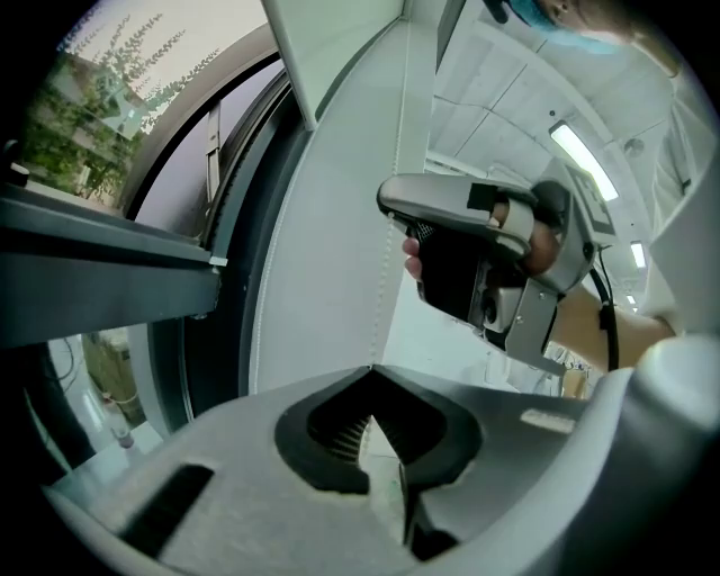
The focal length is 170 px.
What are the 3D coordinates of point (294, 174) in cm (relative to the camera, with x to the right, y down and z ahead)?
(-12.2, -19.8, 25.6)

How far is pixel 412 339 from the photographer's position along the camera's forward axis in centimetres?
171.7

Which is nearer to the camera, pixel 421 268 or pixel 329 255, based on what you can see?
pixel 421 268

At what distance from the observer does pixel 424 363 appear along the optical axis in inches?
67.41

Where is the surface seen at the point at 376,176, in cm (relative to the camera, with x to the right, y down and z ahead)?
(2.3, -19.2, 26.3)

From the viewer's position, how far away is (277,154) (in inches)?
8.75

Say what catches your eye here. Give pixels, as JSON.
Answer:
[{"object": "chain", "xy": [379, 298]}]

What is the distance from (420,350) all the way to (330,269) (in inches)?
69.00

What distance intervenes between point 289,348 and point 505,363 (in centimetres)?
249.4

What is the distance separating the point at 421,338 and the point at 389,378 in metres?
1.813

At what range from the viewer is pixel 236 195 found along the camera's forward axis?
0.189 metres

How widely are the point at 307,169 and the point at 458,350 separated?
6.940ft

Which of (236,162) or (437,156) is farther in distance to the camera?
(437,156)

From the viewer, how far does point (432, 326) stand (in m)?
1.731

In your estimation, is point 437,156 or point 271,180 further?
point 437,156

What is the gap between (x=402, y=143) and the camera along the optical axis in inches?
10.41

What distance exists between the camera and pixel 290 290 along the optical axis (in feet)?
0.852

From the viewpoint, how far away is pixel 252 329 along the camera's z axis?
24.9 centimetres
